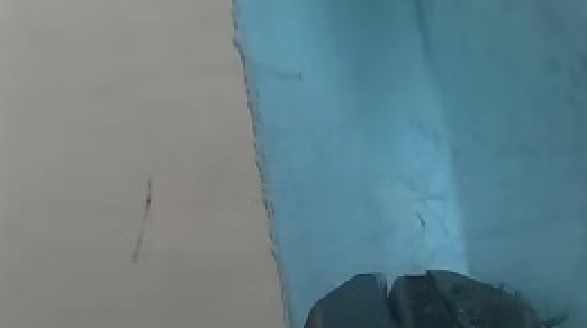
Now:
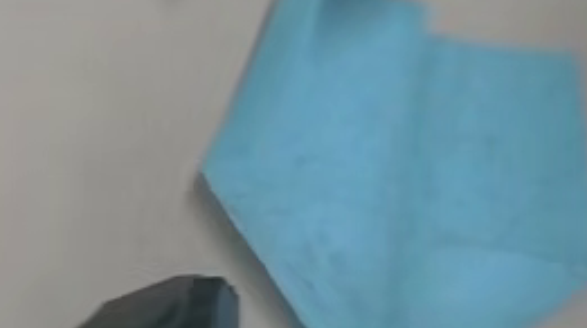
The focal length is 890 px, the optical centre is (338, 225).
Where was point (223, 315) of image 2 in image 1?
on the gripper
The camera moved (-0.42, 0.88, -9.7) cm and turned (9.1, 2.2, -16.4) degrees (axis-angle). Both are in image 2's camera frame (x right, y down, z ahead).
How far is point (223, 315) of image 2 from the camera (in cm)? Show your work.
Match in image 1: it moves with the camera, so can't triangulate
Estimated depth: about 8.8 cm
